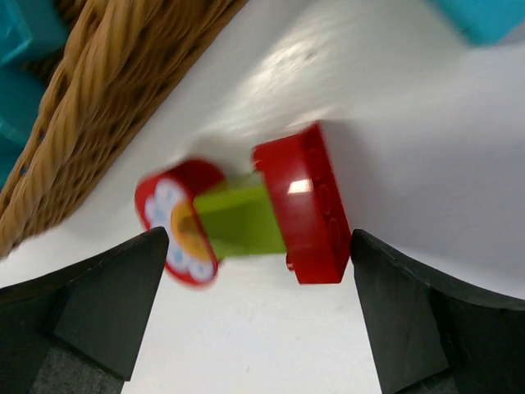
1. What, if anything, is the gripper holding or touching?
The gripper's fingers are around a small assembly of toy bricks, and the right finger appears to touch the red brick.
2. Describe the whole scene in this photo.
A small assembly of red and green toy bricks, including a round red piece with a flower on it, sits between two dark gripper fingers above a white surface. A woven wicker basket with teal pieces in it is at the upper left. Another teal object is partly visible at the upper right corner.
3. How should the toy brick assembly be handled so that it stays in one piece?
Grip it gently and avoid twisting.
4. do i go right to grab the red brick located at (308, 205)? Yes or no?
yes
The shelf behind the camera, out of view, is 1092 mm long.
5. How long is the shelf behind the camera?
1092 mm
